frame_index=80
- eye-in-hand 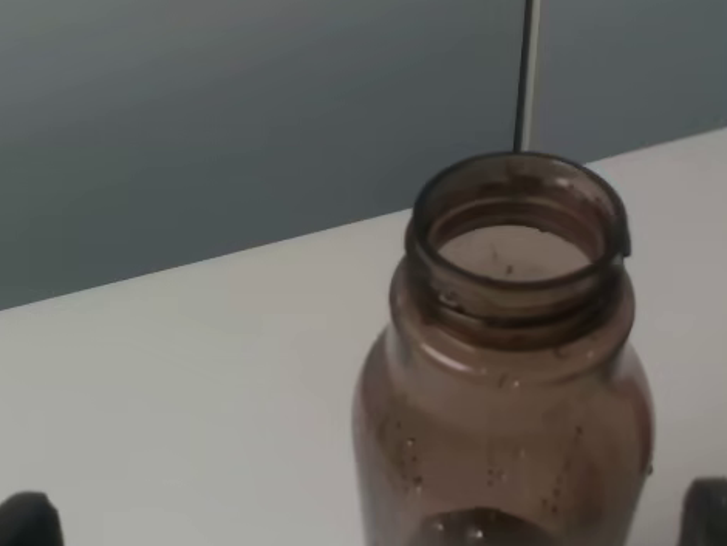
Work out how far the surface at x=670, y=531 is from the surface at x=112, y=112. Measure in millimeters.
Around 390 millimetres, point to point.
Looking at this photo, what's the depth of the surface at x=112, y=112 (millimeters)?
564 millimetres.
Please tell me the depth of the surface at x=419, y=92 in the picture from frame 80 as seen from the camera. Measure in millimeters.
It's about 615 millimetres away.
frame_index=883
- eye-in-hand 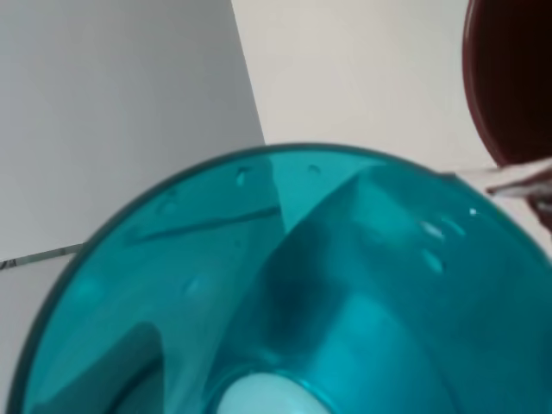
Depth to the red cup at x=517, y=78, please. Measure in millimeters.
It's roughly 148 millimetres from the lens.
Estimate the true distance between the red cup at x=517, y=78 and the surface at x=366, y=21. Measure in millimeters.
It comes to 128 millimetres.
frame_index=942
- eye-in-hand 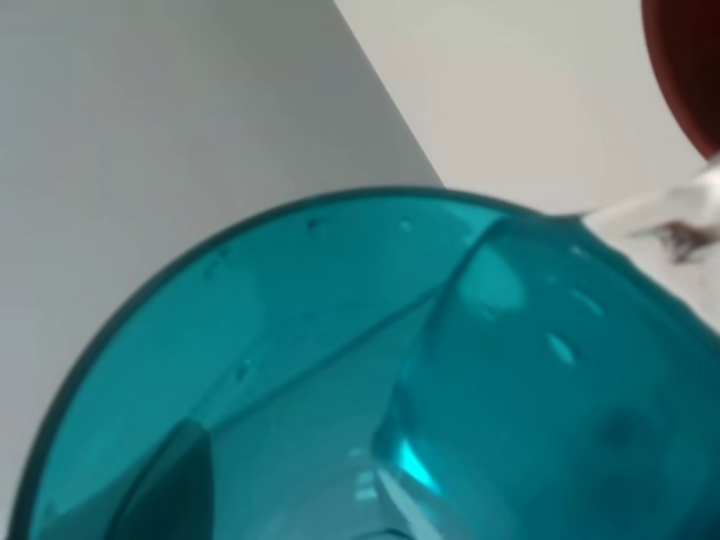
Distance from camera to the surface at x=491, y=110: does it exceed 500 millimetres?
No
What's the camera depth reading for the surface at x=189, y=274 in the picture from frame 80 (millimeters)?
456 millimetres, roughly.
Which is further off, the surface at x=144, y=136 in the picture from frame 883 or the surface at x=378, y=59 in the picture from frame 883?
the surface at x=144, y=136 in the picture from frame 883
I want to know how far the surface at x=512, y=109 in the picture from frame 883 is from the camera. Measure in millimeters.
Depth: 148 millimetres.
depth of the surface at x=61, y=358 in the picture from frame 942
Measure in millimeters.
Maybe 387 millimetres.
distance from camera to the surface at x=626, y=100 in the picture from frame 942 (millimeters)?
Looks like 241 millimetres.
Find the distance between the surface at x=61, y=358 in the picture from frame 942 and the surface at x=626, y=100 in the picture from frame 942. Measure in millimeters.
Close to 318 millimetres.
